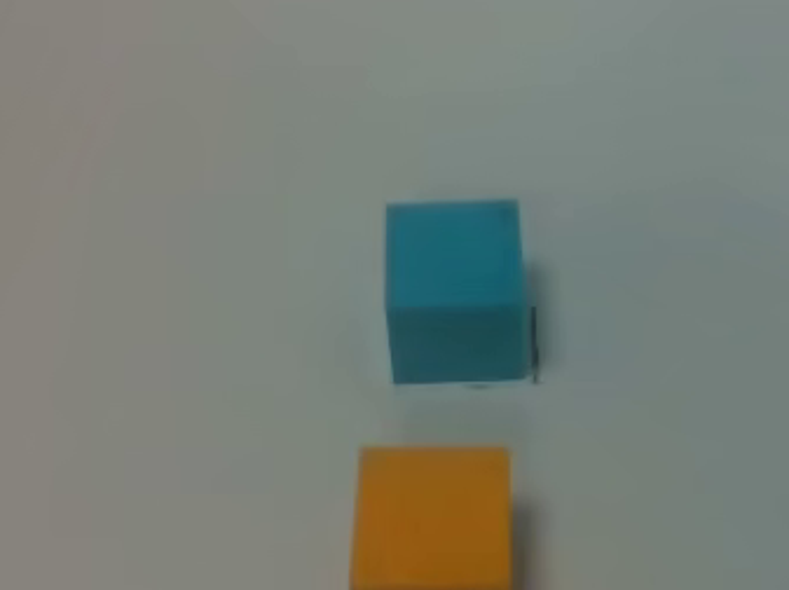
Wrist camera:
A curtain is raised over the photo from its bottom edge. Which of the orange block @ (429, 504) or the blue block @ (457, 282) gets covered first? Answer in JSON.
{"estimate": "the orange block"}
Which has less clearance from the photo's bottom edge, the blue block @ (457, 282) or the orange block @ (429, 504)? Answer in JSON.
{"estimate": "the orange block"}
